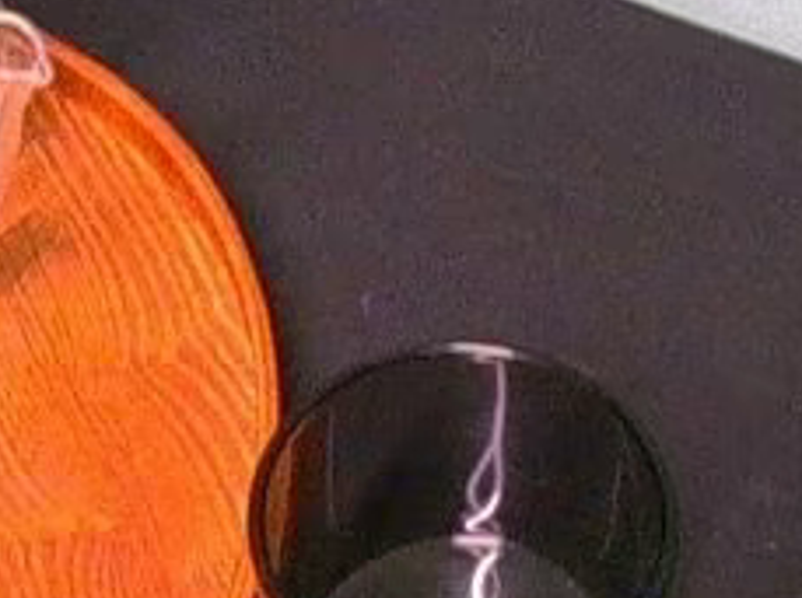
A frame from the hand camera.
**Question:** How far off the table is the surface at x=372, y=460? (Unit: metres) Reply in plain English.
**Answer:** It's 0.035 metres up.

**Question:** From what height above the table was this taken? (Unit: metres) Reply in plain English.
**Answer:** It's 0.231 metres up.

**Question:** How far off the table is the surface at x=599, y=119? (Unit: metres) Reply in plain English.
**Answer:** Its height is 0.000 metres.

